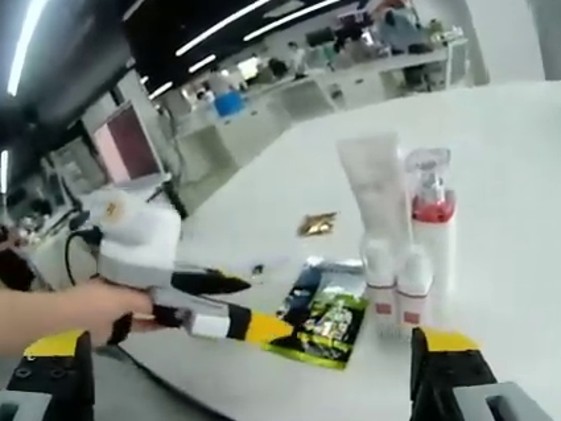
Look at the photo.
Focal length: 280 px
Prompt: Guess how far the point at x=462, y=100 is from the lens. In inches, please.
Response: Depth: 29.9 inches.

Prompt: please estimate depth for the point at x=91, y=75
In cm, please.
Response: The camera is 54.0 centimetres from the point at x=91, y=75.

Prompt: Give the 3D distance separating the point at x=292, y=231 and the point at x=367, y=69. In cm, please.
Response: It's about 249.3 centimetres.

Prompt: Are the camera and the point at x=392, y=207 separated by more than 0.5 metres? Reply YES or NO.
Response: NO.

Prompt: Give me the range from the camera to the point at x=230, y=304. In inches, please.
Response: The depth is 9.4 inches.

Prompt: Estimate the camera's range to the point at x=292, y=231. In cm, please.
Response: Approximately 50.6 centimetres.

